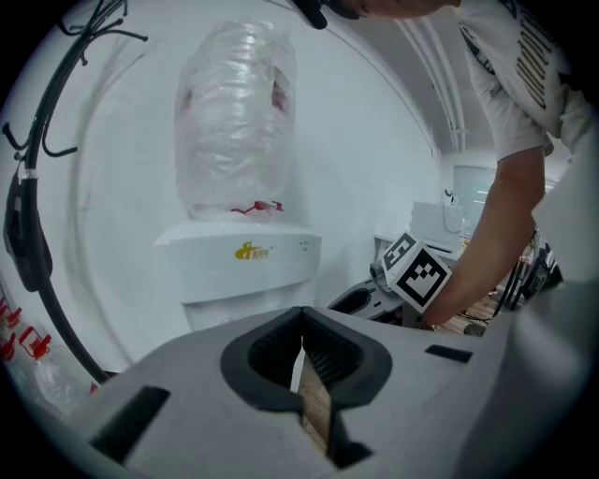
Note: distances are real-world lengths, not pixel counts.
(1) What's the straight distance from pixel 202,246 over to pixel 412,196? Tell me briefly.
Solution: Just about 1602 mm.
(2) Compute the depth of pixel 199,219 in camera coordinates. Answer in a sentence.
Solution: Its depth is about 247 mm.
(3) Pixel 202,246 is how far from the camera? Answer in a sentence.
Solution: It's about 177 mm away.
(4) Is pixel 412,196 less than 2400 mm out from the lens?
Solution: Yep
